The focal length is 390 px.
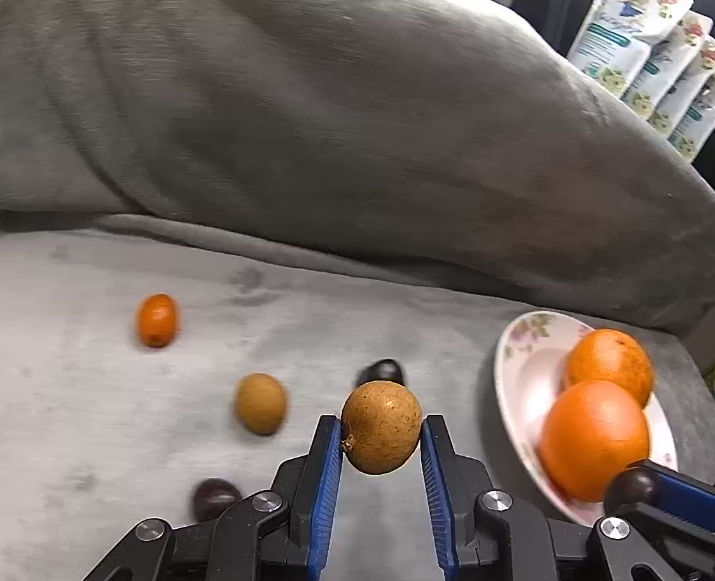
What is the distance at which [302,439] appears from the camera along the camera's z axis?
0.178m

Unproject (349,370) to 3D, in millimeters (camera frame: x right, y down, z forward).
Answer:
(-5, 44, 216)

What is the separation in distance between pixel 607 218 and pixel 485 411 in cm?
18.9

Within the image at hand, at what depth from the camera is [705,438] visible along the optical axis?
0.281 meters

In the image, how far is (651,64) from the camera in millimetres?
342

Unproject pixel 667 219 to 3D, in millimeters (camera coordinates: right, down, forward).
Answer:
(288, -75, 278)

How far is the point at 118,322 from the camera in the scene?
186mm

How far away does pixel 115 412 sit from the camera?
15.3cm

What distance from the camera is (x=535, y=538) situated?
2.34 inches

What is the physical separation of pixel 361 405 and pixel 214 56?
0.182 m

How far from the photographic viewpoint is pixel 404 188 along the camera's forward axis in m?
0.234

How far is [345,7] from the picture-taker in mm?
158

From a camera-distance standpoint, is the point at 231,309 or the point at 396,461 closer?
the point at 396,461

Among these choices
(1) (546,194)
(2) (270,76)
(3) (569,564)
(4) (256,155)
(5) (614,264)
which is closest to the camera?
(3) (569,564)

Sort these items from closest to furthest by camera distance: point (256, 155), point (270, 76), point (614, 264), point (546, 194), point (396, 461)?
point (396, 461)
point (270, 76)
point (256, 155)
point (546, 194)
point (614, 264)

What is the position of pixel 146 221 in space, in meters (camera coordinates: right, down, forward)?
(-0.144, -0.050, 0.237)

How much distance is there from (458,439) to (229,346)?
0.451 ft

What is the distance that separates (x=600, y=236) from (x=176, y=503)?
34.6 cm

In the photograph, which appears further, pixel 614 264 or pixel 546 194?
pixel 614 264

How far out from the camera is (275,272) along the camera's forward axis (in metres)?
0.253

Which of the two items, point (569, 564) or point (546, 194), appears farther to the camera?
point (546, 194)

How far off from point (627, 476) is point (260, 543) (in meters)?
0.120

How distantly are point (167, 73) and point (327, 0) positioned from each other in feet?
0.302
